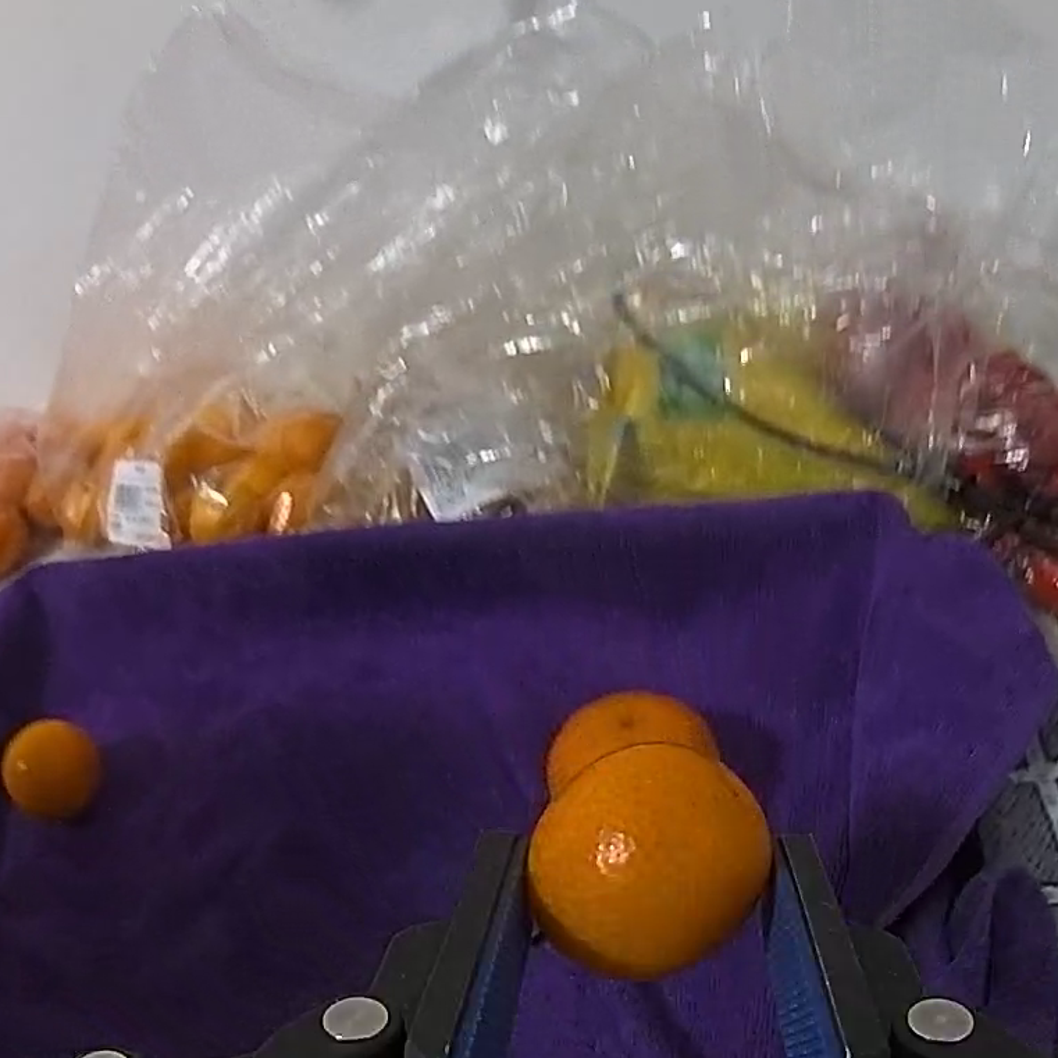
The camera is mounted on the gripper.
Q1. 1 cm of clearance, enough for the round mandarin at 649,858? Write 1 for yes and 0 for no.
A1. 0

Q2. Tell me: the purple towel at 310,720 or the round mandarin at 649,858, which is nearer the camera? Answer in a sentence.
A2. It's the round mandarin.

